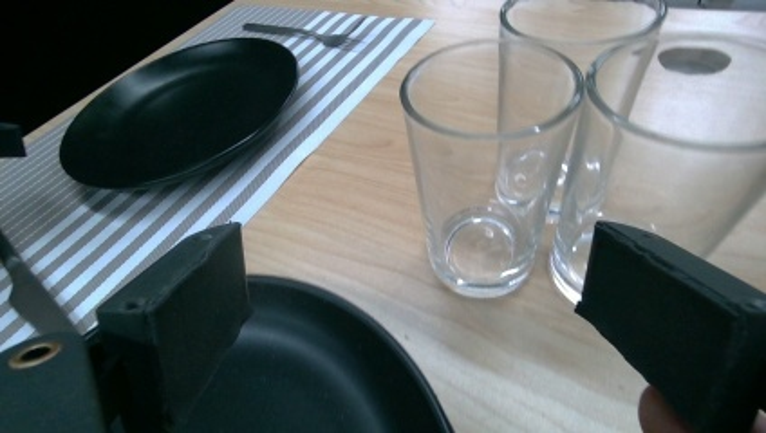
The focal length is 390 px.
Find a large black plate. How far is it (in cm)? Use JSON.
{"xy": [190, 110], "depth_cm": 36.7}
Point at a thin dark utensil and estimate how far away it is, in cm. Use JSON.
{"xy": [29, 300], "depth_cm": 25.6}
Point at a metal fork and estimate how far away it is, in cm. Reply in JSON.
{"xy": [333, 40], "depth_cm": 42.1}
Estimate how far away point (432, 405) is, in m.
0.141
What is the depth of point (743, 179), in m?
0.110
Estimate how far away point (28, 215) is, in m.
0.318
